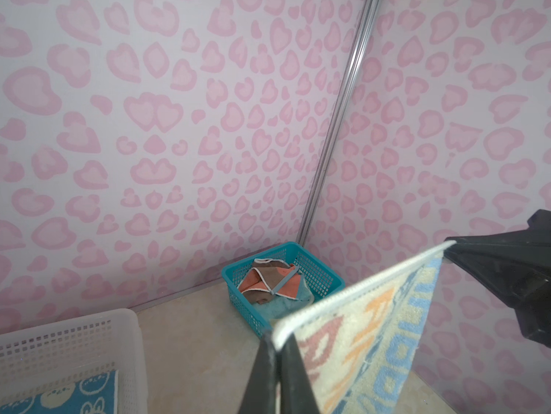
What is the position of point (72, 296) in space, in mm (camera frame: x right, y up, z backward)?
(-490, -201, -602)

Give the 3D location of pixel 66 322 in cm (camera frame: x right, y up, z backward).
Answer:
(-42.8, -22.0, -51.3)

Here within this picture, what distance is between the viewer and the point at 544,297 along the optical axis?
0.216m

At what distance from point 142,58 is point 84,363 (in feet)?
2.018

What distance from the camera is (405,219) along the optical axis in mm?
768

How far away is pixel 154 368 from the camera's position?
581 millimetres

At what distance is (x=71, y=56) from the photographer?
0.431 meters

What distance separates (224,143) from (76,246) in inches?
16.26

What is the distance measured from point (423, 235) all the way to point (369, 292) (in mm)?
720

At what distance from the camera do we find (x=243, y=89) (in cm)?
64.8

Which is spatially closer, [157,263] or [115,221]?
[115,221]

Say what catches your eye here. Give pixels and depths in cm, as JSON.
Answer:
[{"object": "white basket", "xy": [46, 328], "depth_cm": 49.6}, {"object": "teal basket", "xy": [288, 245], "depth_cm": 95.2}]

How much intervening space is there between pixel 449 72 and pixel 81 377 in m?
1.092

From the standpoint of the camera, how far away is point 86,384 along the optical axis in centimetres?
50.0

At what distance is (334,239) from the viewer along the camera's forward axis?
0.982 m

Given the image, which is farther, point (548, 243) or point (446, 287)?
point (446, 287)

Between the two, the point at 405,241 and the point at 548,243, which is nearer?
the point at 548,243

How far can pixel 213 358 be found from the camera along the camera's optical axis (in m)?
0.630
